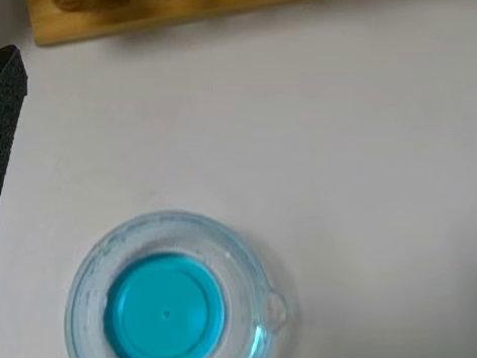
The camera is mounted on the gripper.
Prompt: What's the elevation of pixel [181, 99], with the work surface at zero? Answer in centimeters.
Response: 0.0

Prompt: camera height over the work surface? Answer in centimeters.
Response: 33.6

